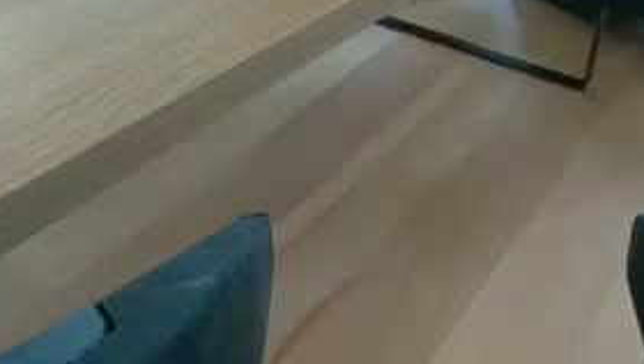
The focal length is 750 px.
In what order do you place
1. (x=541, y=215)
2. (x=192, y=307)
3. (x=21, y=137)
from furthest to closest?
(x=541, y=215)
(x=21, y=137)
(x=192, y=307)

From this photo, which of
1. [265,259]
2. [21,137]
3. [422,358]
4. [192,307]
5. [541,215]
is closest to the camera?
[192,307]

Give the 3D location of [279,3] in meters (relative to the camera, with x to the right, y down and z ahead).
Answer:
(-0.011, -0.045, 0.188)

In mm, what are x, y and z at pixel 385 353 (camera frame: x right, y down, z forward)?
(24, 64, 286)

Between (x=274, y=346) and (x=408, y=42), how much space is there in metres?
0.267

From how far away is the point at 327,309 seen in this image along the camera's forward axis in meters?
0.304

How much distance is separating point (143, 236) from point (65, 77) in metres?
0.188

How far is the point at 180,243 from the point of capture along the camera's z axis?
13.43 inches

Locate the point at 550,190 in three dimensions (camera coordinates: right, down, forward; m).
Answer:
(0.116, 0.004, 0.369)

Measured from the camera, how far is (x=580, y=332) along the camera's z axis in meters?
0.292

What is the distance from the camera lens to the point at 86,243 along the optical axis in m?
0.338

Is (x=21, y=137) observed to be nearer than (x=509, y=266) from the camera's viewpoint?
Yes

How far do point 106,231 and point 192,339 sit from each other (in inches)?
11.08

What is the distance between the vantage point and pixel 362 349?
28.8 centimetres

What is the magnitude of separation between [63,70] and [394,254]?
198 millimetres

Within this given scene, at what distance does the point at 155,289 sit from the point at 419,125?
348mm

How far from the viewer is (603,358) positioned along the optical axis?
0.282m

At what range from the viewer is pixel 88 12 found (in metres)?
0.184

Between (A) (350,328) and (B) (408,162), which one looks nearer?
(A) (350,328)

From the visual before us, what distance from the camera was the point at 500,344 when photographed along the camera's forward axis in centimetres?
28.9

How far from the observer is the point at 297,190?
1.214ft

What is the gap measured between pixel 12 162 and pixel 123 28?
0.052 meters

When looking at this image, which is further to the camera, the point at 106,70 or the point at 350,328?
the point at 350,328
